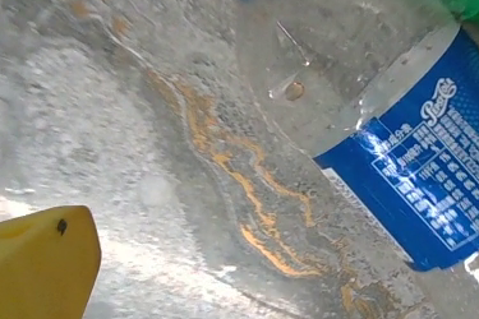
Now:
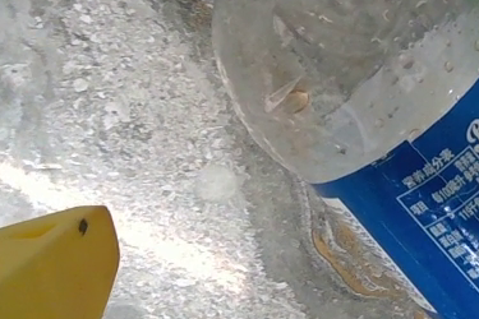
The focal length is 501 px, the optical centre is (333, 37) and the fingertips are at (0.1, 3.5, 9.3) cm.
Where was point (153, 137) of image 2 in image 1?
[100, 158]
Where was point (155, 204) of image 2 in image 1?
[109, 213]
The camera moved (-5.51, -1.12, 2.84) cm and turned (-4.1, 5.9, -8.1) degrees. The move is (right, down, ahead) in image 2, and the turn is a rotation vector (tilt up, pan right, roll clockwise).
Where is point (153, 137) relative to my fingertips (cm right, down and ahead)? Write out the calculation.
Same point in image 1: (100, 158)
Lens distortion: small
Without the rotation = (100, 158) rotated by (4.1, -5.9, 8.1) degrees = (24, 87)
Disparity in x = 24 - 153 = -129 px
Pixels from centre = 24 - 333 = -309 px
Depth = (focal length * move right - pixels from centre * move ahead) / disparity = (501 * (-5.51) - (-309) * 2.84) / (-129) = (-2760.51 - (-877.56)) / (-129) = -1882.95 / (-129) = 14.6 cm
Right of the camera = (x - centre x) * depth / focal length = (153 - 333) * 14.6 / 501 = -5.2 cm
Down from the camera = (y - centre y) * depth / focal length = (137 - 37) * 14.6 / 501 = 2.9 cm
Offset = (right, down, depth) - fingertips = (-5.2, 2.9, 14.6) - (0.1, 3.5, 9.3) = (-5.3, -0.6, 5.3) cm
Between the fingers? no
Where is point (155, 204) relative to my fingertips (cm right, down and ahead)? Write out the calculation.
Same point in image 1: (109, 213)
Lens distortion: small
Without the rotation = (109, 213) rotated by (4.1, -5.9, 8.1) degrees = (28, 144)
Disparity in x = 28 - 155 = -127 px
Pixels from centre = 28 - 333 = -305 px
Depth = (focal length * move right - pixels from centre * move ahead) / disparity = (501 * (-5.51) - (-305) * 2.84) / (-127) = (-2760.51 - (-866.2)) / (-127) = -1894.31 / (-127) = 14.9 cm
Right of the camera = (x - centre x) * depth / focal length = (155 - 333) * 14.9 / 501 = -5.3 cm
Down from the camera = (y - centre y) * depth / focal length = (204 - 37) * 14.9 / 501 = 5.0 cm
Offset = (right, down, depth) - fingertips = (-5.3, 5.0, 14.9) - (0.1, 3.5, 9.3) = (-5.4, 1.5, 5.6) cm
Between the fingers? no
